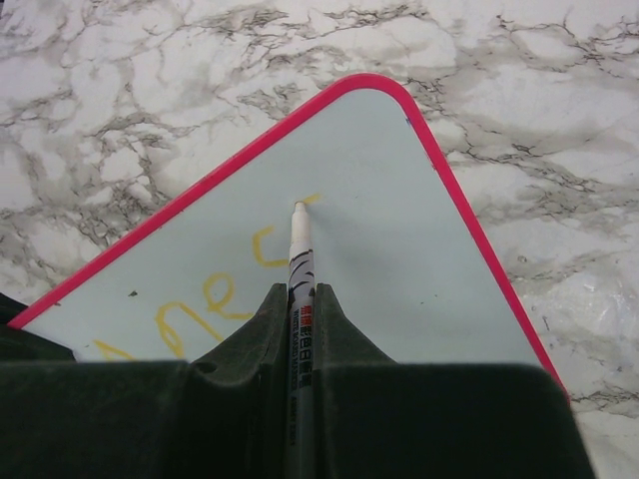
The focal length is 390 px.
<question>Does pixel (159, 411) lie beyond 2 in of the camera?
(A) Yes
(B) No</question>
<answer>B</answer>
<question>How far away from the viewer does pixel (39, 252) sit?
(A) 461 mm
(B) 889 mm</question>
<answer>A</answer>
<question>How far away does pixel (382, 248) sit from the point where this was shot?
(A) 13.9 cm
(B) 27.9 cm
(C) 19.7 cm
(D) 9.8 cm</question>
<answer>C</answer>
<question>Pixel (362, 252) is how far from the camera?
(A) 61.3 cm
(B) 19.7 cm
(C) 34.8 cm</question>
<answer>B</answer>
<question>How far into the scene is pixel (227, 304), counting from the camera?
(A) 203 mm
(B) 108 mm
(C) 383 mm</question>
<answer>A</answer>
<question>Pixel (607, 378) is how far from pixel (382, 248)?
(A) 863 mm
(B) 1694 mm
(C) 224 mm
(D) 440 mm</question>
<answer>C</answer>
